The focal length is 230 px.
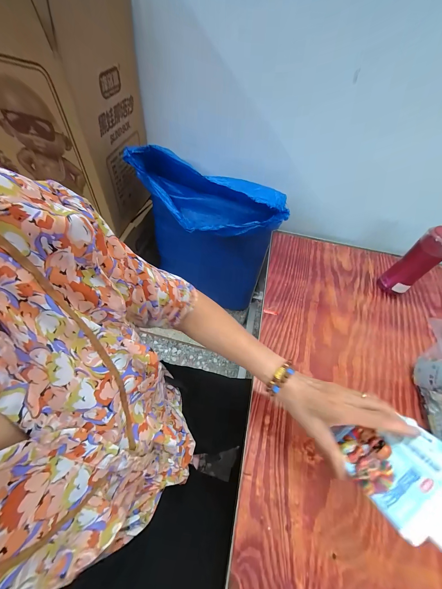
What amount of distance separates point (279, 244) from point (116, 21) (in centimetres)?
75.5

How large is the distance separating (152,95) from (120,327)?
1.023 metres

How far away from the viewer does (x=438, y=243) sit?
49.4 centimetres

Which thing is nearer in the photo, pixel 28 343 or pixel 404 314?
pixel 28 343

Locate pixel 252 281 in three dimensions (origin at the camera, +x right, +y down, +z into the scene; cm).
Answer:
(15.1, -6.4, 109.7)

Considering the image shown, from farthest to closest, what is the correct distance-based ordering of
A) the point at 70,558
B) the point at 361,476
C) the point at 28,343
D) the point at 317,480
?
the point at 317,480 → the point at 361,476 → the point at 70,558 → the point at 28,343

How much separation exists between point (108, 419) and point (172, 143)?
1191mm

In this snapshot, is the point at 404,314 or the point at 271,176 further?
the point at 271,176

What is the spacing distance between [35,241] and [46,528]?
8.92 inches

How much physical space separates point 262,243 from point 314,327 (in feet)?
1.645

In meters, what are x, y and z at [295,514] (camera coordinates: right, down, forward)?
(0.114, 0.334, 0.342)

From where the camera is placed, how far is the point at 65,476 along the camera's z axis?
0.197 m

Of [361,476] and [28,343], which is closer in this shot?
[28,343]

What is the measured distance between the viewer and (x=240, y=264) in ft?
3.494

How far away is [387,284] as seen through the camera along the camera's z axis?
1.994 feet

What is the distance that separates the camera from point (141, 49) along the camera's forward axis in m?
0.728

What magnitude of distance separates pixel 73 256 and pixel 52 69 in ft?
1.785

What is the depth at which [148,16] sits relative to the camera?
61.5cm

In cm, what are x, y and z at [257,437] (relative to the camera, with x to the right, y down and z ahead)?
(6.6, 25.4, 40.0)

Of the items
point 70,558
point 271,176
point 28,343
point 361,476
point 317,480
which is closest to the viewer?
point 28,343

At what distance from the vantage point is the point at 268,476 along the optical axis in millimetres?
365

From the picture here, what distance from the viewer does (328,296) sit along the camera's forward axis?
1.963 feet

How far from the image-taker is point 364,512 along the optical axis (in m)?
0.345
